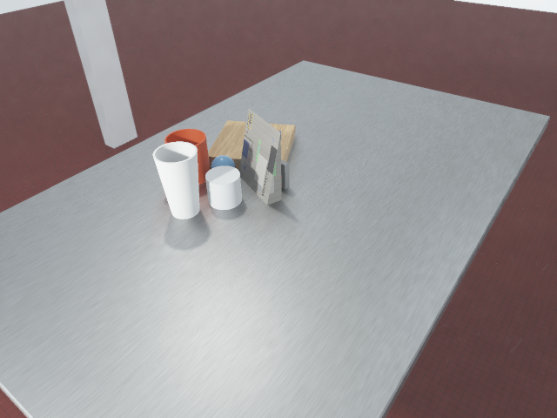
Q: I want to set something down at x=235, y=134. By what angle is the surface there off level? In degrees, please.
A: 0
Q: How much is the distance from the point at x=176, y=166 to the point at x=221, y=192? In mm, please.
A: 93
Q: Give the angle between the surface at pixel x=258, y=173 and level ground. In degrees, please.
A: 77
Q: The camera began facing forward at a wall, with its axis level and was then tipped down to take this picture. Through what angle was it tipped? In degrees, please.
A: 37
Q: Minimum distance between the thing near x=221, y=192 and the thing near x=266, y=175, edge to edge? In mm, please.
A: 25
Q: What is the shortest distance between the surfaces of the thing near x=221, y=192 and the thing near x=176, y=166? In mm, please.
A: 13
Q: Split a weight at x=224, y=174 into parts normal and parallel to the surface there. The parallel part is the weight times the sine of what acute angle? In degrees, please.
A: 0
